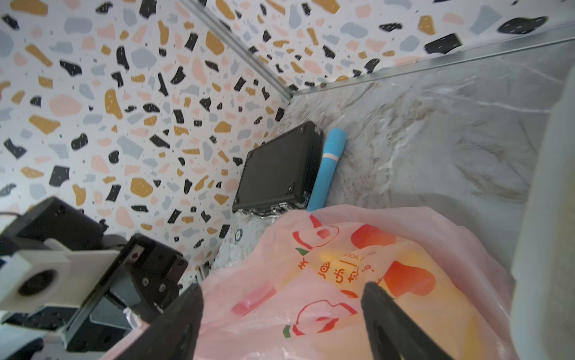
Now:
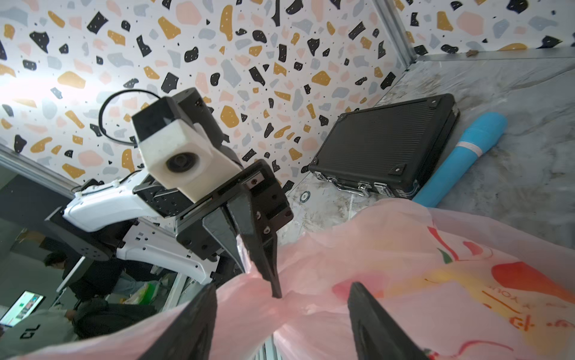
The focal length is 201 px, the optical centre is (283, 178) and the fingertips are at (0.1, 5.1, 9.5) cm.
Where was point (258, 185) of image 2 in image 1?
[142, 256]
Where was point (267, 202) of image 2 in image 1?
[155, 264]
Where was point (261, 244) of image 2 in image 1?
[149, 303]
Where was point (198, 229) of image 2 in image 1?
[89, 327]
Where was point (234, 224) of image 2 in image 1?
[121, 302]
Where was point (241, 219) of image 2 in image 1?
[127, 294]
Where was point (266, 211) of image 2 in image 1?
[159, 272]
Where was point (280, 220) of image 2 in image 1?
[176, 272]
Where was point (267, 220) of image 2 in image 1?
[161, 279]
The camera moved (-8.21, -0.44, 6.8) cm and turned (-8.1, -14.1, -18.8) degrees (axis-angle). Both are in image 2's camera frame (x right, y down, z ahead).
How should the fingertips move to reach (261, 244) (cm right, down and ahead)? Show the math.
In image 1: (149, 303)
Lens distortion: small
With the camera's turn undone = (149, 303) rotated by (8.1, 14.1, 18.8) degrees = (194, 221)
Disparity in x = 194 - 261 = -67 px
Pixels from centre = 194 - 283 = -89 px
Depth = (focal length × move right - pixels from centre × move ahead) / disparity = (201 × (-8.21) - (-89) × 6.8) / (-67) = (-1650.21 - (-605.2)) / (-67) = -1045.01 / (-67) = 15.6 cm
Right of the camera ≈ -1.7 cm
Down from the camera ≈ 4.7 cm
From the fingertips = (right, down, depth) - fingertips = (-1.7, 4.7, 15.6) - (0.1, 5.1, 9.5) = (-1.8, -0.4, 6.1) cm
Would closing now pinch that exact spot? no
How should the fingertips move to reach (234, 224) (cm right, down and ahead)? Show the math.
In image 1: (121, 302)
Lens distortion: small
With the camera's turn undone = (121, 302) rotated by (8.1, 14.1, 18.8) degrees = (176, 212)
Disparity in x = 176 - 234 = -58 px
Pixels from centre = 176 - 283 = -107 px
Depth = (focal length × move right - pixels from centre × move ahead) / disparity = (201 × (-8.21) - (-107) × 6.8) / (-58) = (-1650.21 - (-727.6)) / (-58) = -922.61 / (-58) = 15.9 cm
Right of the camera ≈ -3.9 cm
Down from the camera ≈ 3.4 cm
From the fingertips = (right, down, depth) - fingertips = (-3.9, 3.4, 15.9) - (0.1, 5.1, 9.5) = (-4.0, -1.7, 6.4) cm
Would closing now pinch that exact spot? no
